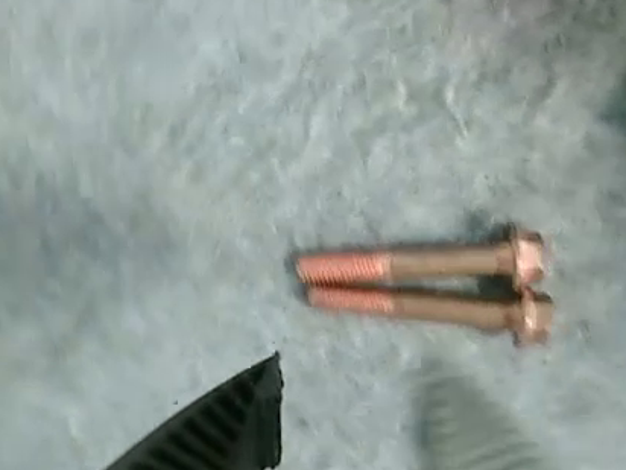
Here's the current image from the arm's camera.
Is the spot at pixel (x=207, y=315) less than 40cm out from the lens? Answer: yes
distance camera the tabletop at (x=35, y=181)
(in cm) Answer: 23.1cm
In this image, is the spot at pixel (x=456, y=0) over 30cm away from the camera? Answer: no
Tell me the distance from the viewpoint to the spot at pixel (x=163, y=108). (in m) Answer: 0.219m
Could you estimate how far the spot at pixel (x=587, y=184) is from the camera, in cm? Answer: 20.6cm
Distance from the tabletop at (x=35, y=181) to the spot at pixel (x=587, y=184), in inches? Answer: 6.9in
